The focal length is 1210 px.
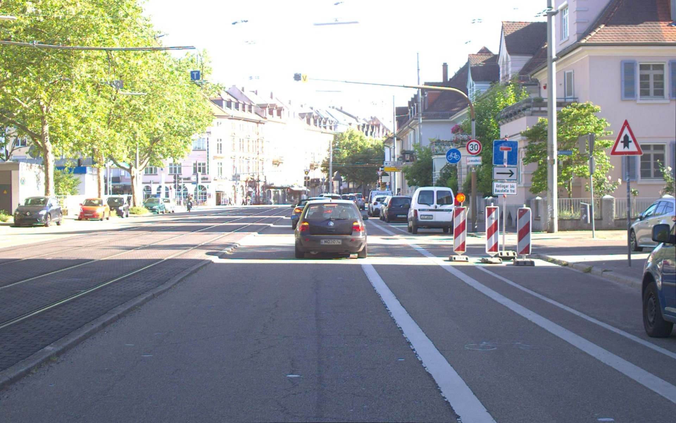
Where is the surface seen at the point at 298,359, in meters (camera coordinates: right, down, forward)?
(-0.35, 1.40, 11.21)

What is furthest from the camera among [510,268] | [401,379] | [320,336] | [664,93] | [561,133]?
[664,93]

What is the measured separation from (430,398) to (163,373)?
2457 millimetres

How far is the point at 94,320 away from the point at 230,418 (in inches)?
227

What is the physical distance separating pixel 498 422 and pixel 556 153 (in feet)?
125

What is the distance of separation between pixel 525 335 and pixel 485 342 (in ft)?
3.22

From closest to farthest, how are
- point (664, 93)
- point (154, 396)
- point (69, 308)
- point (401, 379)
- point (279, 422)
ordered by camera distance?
point (279, 422), point (154, 396), point (401, 379), point (69, 308), point (664, 93)

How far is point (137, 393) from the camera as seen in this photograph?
929 cm

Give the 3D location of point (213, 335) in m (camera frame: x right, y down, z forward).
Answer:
(-1.33, 1.38, 13.07)

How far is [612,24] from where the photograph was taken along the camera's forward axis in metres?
46.6

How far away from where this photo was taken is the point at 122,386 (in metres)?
9.49

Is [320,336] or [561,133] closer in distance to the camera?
[320,336]

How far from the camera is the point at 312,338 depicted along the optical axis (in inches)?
506

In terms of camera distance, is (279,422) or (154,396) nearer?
(279,422)

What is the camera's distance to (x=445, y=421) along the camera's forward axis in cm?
815

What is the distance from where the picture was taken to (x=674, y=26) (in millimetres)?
46287

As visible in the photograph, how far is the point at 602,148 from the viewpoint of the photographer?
40630 millimetres

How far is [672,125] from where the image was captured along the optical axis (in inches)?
1817

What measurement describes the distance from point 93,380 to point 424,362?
3.03 metres

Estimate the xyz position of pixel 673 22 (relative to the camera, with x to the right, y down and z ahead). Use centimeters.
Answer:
(1302, -708, 4651)

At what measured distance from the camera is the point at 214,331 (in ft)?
44.3

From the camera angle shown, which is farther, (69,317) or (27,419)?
(69,317)

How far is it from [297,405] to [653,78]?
131 feet
